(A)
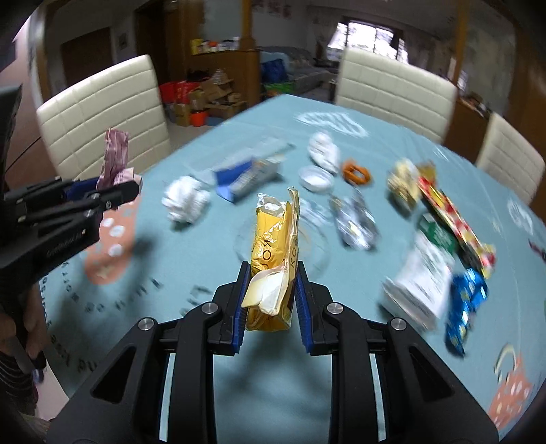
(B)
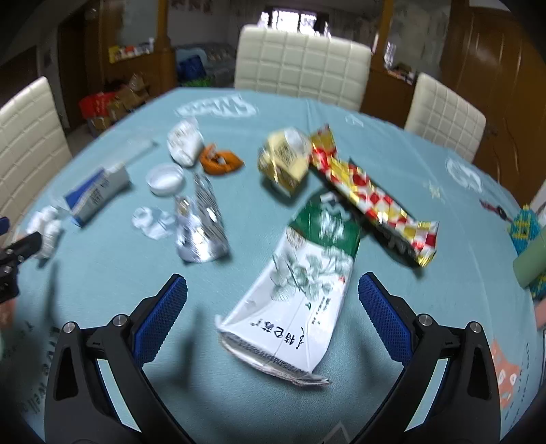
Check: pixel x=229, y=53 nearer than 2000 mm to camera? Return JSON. {"result": false}
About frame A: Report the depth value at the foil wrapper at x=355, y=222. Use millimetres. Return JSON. {"result_mm": 217}
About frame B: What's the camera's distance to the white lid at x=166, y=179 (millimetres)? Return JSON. {"result_mm": 203}
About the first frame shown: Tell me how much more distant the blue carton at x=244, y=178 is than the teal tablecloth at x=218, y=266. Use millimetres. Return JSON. {"result_mm": 49}
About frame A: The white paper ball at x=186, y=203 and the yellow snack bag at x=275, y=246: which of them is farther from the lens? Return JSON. {"result": "white paper ball"}
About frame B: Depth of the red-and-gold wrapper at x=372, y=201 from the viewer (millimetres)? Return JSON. {"result_mm": 206}
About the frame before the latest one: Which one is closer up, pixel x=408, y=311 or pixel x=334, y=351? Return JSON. {"result": "pixel x=334, y=351"}
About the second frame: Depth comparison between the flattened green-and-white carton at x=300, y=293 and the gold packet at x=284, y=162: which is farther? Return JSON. {"result": "gold packet"}
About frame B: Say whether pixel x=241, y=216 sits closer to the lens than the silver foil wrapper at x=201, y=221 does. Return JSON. {"result": false}
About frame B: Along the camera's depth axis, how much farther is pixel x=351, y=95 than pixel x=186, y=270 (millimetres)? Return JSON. {"result_mm": 375}
